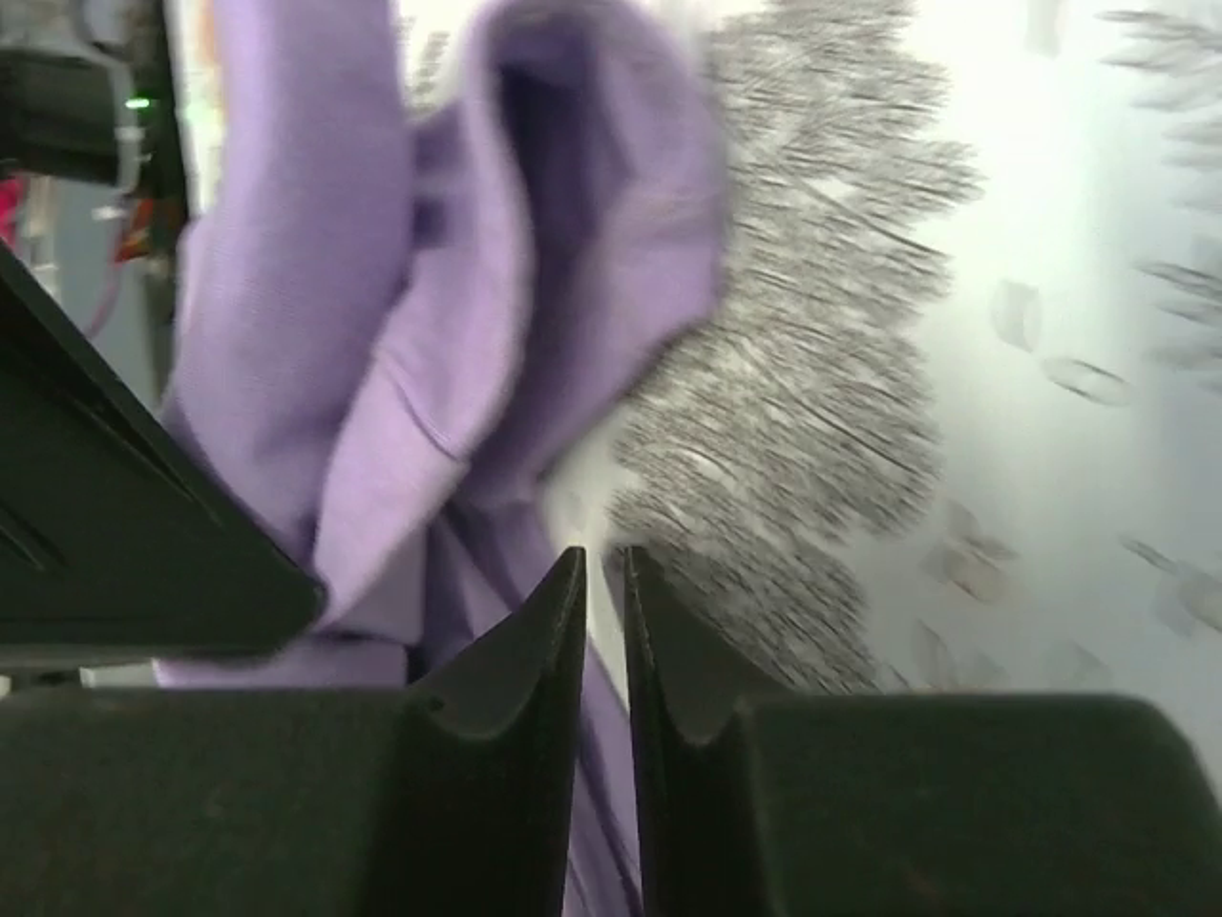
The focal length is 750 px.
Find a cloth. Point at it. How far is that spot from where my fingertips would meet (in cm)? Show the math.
Where the fingertips would meet: at (604, 563), depth ≈ 14.9 cm
Cloth: at (422, 304), depth ≈ 14.2 cm
Ahead = object depth - fingertip depth = 14.2 - 14.9 = -0.7 cm
Right of the fingertips ≈ -3.4 cm
Down from the fingertips ≈ -5.0 cm
Straight-line distance = √(ahead² + right² + down²) = √((-0.7)² + (-3.4)² + (-5.0)²) = 6.1 cm
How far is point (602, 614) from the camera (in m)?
0.161
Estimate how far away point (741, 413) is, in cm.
13.1
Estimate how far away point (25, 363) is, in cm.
10.7
